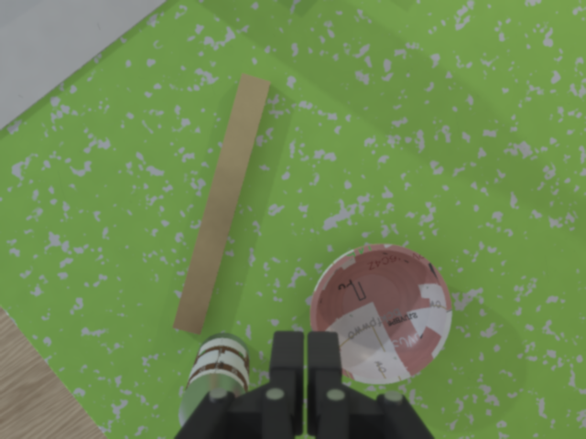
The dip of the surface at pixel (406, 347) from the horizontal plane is 49°.
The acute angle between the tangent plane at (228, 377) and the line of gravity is 0°.
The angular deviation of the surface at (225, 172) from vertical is 90°.
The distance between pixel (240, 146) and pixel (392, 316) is 20.5 centimetres.
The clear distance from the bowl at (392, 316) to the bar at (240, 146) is 8.5 centimetres.
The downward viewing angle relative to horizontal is 83°.
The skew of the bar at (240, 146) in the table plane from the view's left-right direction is 74°.
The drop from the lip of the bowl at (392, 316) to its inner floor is 3.8 centimetres.
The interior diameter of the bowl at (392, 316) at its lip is 11.0 centimetres.
